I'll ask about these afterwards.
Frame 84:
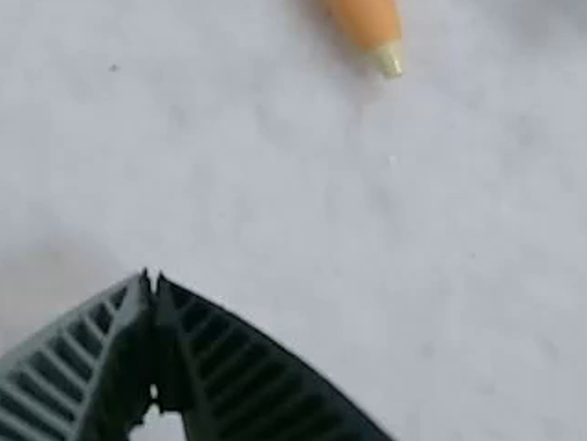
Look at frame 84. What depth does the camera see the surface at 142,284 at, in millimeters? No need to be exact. ~127mm.
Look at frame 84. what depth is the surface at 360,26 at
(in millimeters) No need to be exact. ~144mm.
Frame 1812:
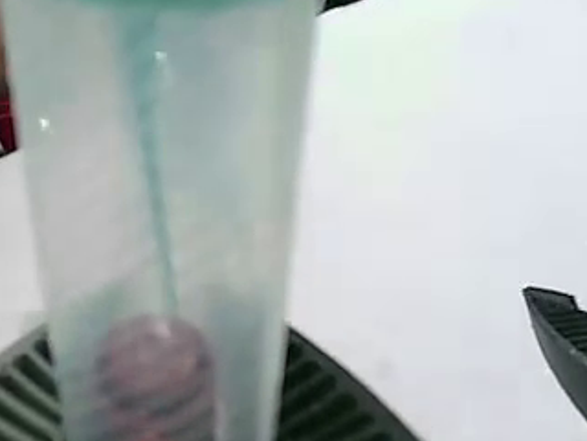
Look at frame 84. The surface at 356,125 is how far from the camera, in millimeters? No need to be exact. ~149mm.
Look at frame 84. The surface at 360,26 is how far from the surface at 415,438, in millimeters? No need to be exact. ~70mm.
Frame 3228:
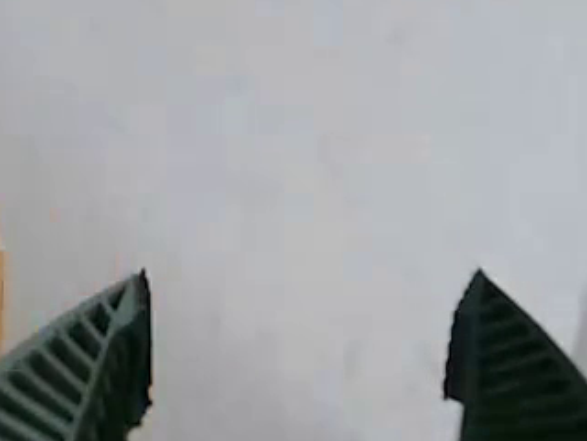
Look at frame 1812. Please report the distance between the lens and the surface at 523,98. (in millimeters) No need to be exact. ~535mm.
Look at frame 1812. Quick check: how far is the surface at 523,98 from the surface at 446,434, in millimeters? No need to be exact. ~274mm.
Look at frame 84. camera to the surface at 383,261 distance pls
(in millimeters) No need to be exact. ~147mm.
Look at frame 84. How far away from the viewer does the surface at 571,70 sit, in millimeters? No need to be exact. ~154mm.
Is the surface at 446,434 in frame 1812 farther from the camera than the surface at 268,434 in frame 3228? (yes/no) Yes.
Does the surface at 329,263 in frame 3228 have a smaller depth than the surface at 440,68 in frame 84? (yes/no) No.
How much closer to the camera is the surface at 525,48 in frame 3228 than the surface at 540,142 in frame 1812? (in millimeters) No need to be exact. 178mm.
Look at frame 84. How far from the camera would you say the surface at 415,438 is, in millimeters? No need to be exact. ~145mm.
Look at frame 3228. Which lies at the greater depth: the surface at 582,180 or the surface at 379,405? The surface at 582,180.
